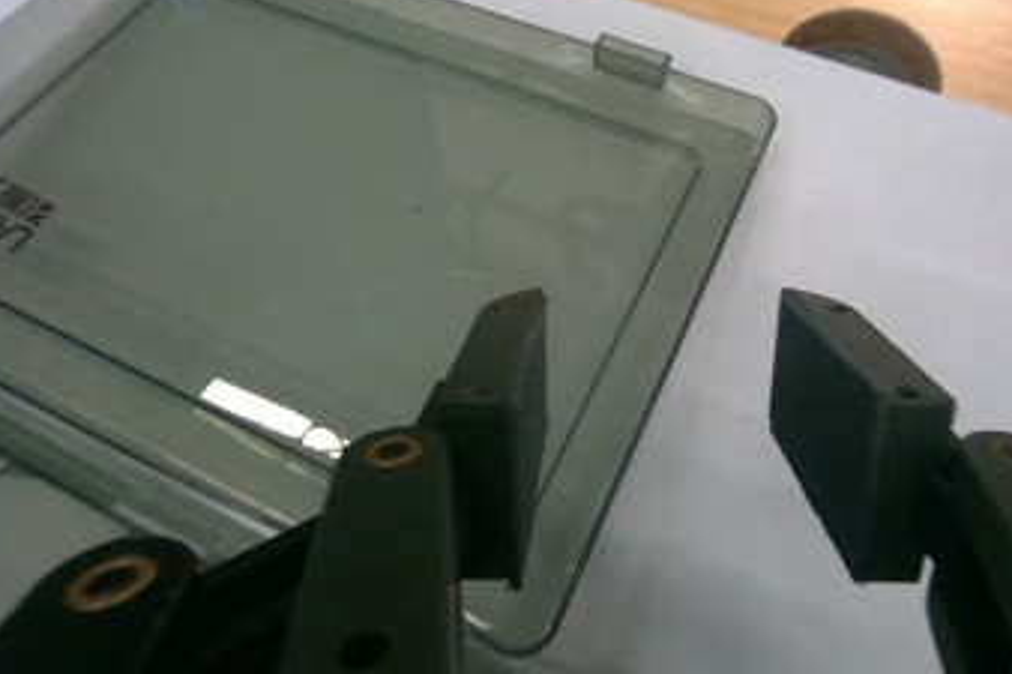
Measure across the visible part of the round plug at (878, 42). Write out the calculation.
Physical size ≈ 4.3 cm
Edges: (805, 20), (940, 61)
Size in the image = √((940 - 805)² + (61 - 20)²) = 141 px
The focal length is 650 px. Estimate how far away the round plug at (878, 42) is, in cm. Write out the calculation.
Distance = focal length × physical size / size in the image = 650 × 4.3 / 141 = 19.8 cm
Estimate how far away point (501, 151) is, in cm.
17.7
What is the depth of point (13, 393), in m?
0.16
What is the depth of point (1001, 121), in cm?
16.9
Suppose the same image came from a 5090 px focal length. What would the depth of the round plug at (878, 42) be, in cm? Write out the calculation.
Distance = focal length × physical size / size in the image = 5090 × 4.3 / 141 = 155.2 cm
